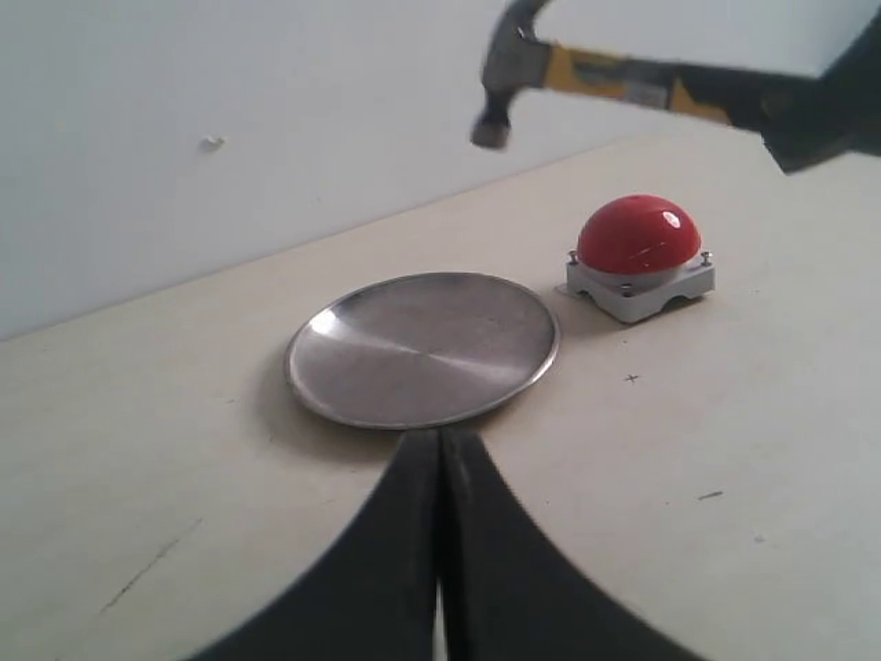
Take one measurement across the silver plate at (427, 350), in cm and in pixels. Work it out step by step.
True size: about 19.8 cm
Edge pixels: (288, 373), (557, 328)
Size in pixels = sqrt((557 - 288)^2 + (373 - 328)^2) = 273 px
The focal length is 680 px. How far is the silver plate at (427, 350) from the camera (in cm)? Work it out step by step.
Depth = focal length * true size / size in pixels = 680 * 19.8 / 273 = 49.3 cm
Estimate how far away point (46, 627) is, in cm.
34.9
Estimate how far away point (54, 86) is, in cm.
57.4
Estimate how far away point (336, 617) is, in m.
0.065
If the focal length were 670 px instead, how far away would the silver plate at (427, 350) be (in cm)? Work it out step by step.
Depth = focal length * true size / size in pixels = 670 * 19.8 / 273 = 48.6 cm
